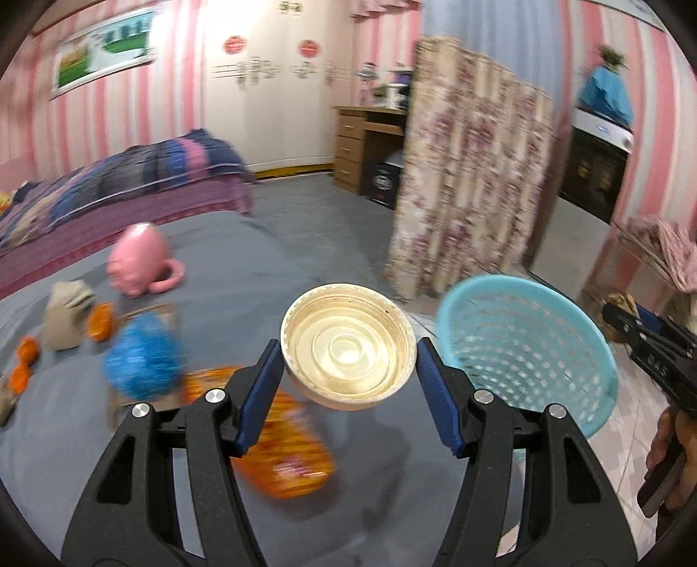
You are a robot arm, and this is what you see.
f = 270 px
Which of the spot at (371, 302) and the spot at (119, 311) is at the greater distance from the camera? The spot at (119, 311)
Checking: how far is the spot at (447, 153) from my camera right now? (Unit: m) 0.721 meters
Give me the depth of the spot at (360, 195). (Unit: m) 2.156 meters
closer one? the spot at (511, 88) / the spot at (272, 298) The spot at (272, 298)
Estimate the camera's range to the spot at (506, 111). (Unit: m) 0.708 meters
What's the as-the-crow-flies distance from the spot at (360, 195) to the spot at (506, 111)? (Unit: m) 1.523 meters
